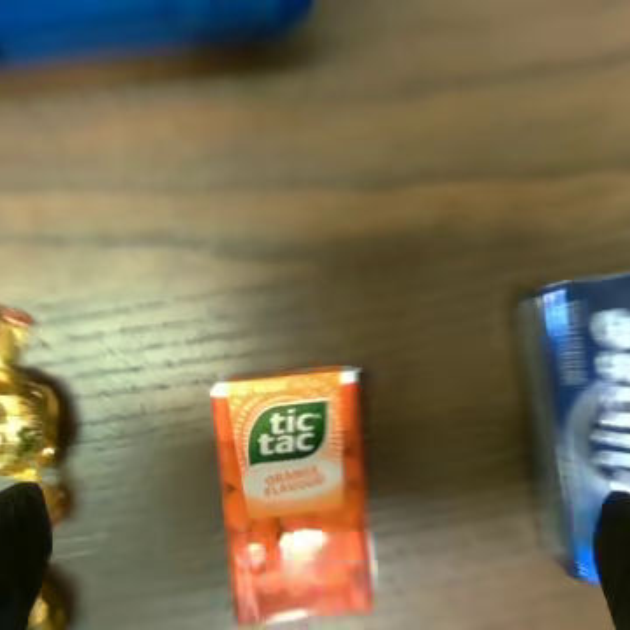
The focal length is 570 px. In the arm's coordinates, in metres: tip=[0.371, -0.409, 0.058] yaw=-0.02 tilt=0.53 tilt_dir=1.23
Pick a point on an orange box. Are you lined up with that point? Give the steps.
Orange box: at (291, 490)
Going straight down, the gripper lands at: (289, 464)
Offset right in the picture ~ 0.000 m
Offset up in the picture ~ -0.007 m
Picture right, in the arm's axes = (cos(yaw), sin(yaw)) = (cos(-0.02), sin(-0.02)) = (1.000, -0.020)
Picture up, in the arm's axes = (-sin(yaw), cos(yaw)) = (0.020, 1.000)
Move = offset right * picture right + offset up * picture up = 0.000 * (1.000, -0.020) + (-0.007) * (0.020, 1.000) = (0.000, -0.007) m
Target = tip + move = (0.371, -0.409) + (0.000, -0.007) = (0.371, -0.416) m
Distance to move = sqrt(0.000**2 + (-0.007)**2) = 0.007 m
Lined up (within 0.02 m)? 0.007 < 0.02, so yes
